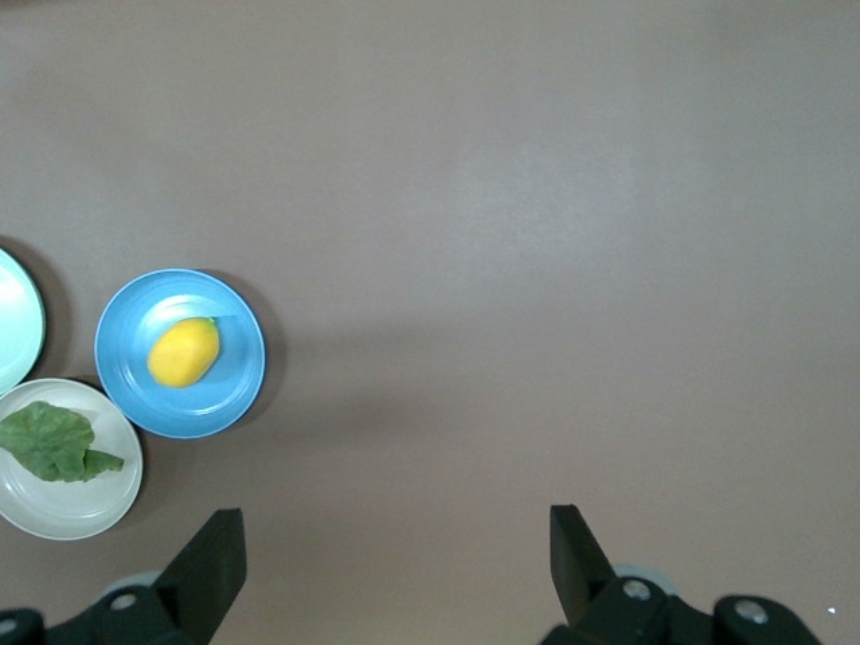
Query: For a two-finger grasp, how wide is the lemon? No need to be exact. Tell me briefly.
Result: For the lemon, the width is 6 cm.
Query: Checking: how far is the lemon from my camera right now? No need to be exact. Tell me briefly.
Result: The range from the camera to the lemon is 54 cm.
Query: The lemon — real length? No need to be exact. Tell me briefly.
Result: A ruler laid along the lemon would read about 8 cm.
